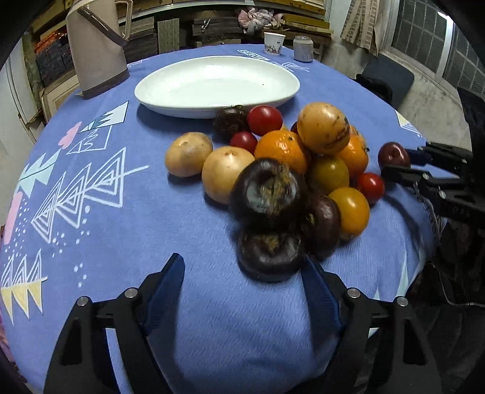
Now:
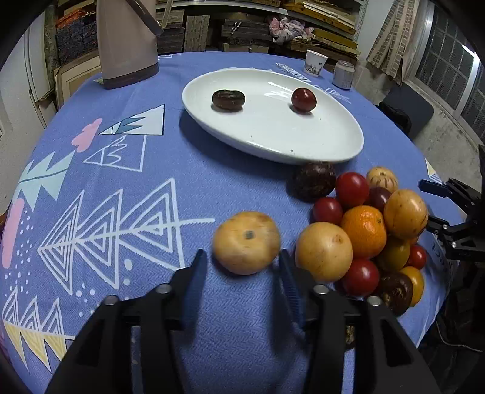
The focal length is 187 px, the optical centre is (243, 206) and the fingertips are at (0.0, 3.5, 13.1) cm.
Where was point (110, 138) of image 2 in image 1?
[86, 133]
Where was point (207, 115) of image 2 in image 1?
[155, 98]
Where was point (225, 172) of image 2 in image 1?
[165, 135]
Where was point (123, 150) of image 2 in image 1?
[95, 139]
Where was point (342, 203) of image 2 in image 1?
[256, 134]
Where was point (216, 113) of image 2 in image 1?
[163, 95]
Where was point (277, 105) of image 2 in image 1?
[219, 79]
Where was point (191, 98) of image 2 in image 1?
[143, 89]
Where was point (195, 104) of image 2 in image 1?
[146, 93]
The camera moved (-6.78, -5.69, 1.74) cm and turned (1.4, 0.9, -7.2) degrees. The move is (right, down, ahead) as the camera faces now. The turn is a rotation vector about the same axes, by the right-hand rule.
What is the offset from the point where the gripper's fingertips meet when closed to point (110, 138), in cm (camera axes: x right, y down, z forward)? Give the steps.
Same point in image 1: (86, 133)
Lens distortion: too large to triangulate
Estimated depth ≈ 19.0 cm
Right of the camera ≈ -17.6 cm
Down from the camera ≈ -9.0 cm
From the fingertips = (right, down, depth) - fingertips = (-17.6, -9.0, 19.0) - (0.0, 3.5, 13.1) = (-17.6, -12.5, 5.9) cm
Would closing now pinch that exact spot? no
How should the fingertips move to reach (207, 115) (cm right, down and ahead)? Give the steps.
Same point in image 1: (155, 98)
Lens distortion: too large to triangulate
Estimated depth ≈ 21.1 cm
Right of the camera ≈ -4.4 cm
Down from the camera ≈ -11.4 cm
From the fingertips = (right, down, depth) - fingertips = (-4.4, -11.4, 21.1) - (0.0, 3.5, 13.1) = (-4.4, -14.9, 8.0) cm
Would closing now pinch that exact spot? no
